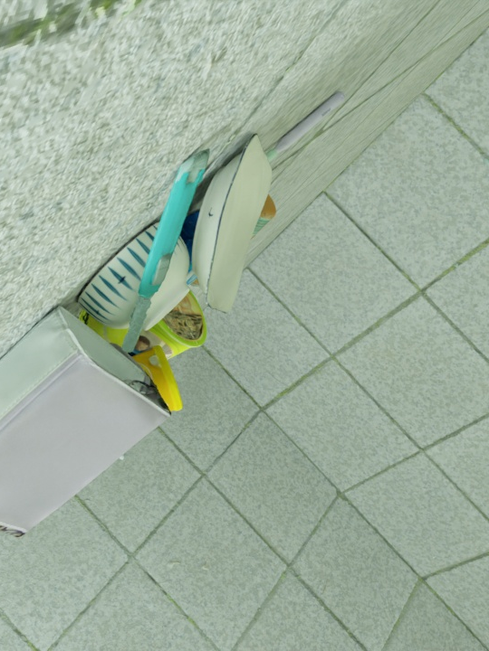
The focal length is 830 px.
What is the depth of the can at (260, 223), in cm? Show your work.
Opposite edges: (275, 203), (194, 284)
Actual size across the view ≈ 14.3 cm
Size in the image = √((275 - 194)² + (284 - 203)²) = 115 px
Distance = focal length · actual size / size in the image = 830 · 14.3 / 115 = 103.2 cm
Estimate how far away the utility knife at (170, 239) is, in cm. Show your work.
Opposite edges: (198, 152), (124, 351)
Actual size across the view ≈ 18.0 cm
Size in the image = √((198 - 124)² + (351 - 152)²) = 212 px
Distance = focal length · actual size / size in the image = 830 · 18.0 / 212 = 70.5 cm
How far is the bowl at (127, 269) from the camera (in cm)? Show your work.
Opposite edges: (100, 324), (183, 241)
Actual size across the view ≈ 11.1 cm
Size in the image = √((183 - 100)² + (324 - 241)²) = 117 px
Distance = focal length · actual size / size in the image = 830 · 11.1 / 117 = 78.7 cm
